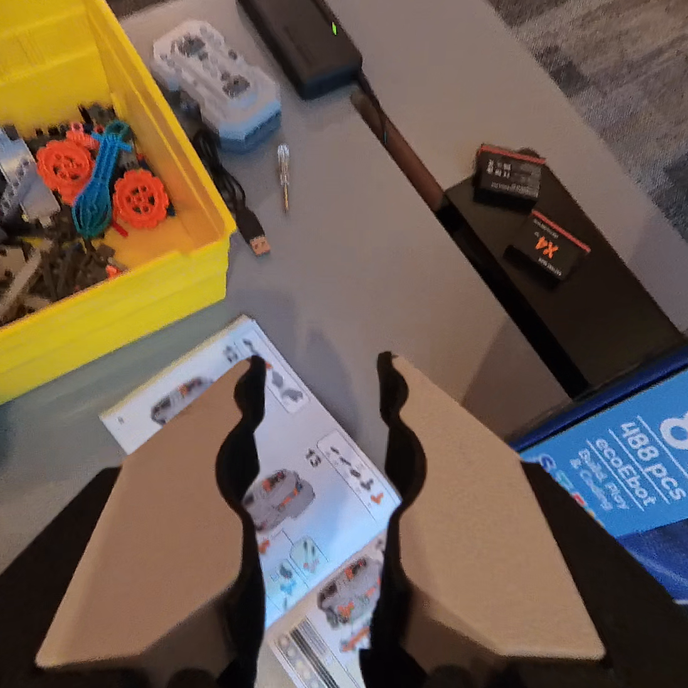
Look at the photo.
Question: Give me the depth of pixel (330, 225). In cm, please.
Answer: Maybe 41.6 cm.

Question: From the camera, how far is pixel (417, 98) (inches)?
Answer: Roughly 18.5 in from the viewpoint.

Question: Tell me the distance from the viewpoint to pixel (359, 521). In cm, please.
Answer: Estimated at 32.3 cm.

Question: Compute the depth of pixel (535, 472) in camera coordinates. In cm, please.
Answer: Its depth is about 9.1 cm.

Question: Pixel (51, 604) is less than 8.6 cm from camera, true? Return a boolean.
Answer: True

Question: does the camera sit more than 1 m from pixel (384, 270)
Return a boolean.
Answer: False

